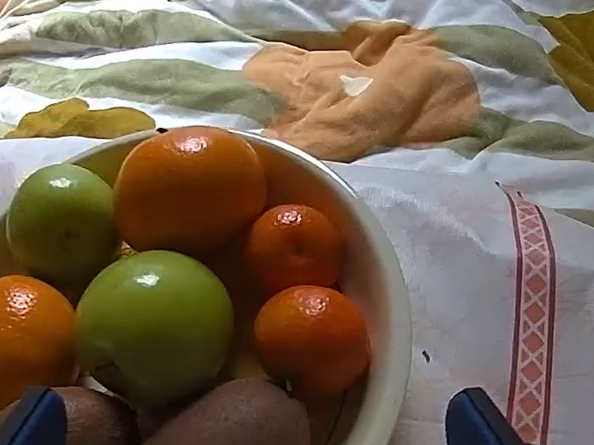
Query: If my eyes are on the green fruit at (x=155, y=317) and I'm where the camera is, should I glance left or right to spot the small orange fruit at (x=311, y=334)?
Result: right
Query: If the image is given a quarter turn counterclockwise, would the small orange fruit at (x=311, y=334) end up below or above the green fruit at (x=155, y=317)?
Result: above
